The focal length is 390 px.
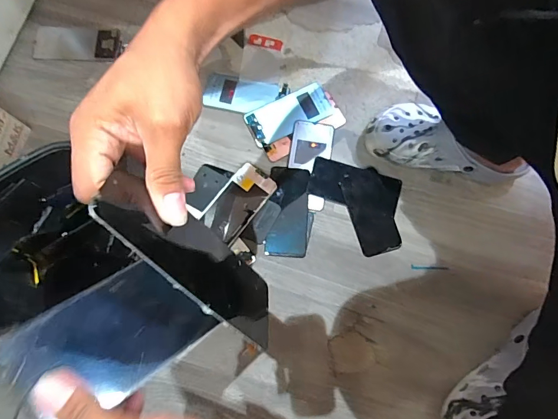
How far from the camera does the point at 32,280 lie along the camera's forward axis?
0.54 meters

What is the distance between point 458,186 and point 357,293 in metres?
0.26

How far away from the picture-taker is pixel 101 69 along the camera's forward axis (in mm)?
729

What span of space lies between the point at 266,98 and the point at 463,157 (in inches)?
13.99

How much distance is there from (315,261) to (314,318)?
9.4cm

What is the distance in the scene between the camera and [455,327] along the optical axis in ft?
2.02

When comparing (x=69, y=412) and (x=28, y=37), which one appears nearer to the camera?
(x=69, y=412)

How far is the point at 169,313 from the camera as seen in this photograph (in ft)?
0.88

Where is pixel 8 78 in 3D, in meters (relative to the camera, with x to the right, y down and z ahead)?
(-0.507, -0.245, 0.724)

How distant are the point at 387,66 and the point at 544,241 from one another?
1.351 feet

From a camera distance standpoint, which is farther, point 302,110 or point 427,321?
point 302,110

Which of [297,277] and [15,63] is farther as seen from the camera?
[15,63]

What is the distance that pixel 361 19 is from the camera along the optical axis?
74.6cm

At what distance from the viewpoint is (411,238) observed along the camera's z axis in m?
0.65

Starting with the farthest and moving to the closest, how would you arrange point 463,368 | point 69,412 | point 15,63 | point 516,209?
point 15,63
point 516,209
point 463,368
point 69,412

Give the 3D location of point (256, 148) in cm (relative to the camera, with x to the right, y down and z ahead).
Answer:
(-4.1, -11.0, 69.7)

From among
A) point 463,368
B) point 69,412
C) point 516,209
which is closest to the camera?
point 69,412

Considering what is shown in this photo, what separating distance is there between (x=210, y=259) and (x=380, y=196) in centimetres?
30.8

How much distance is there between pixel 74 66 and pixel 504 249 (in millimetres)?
841

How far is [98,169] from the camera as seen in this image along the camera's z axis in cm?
23.7

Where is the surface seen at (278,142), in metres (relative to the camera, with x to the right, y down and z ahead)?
(-0.002, -0.120, 0.690)

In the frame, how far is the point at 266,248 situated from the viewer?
25.61 inches

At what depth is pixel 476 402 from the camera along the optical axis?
1.812ft
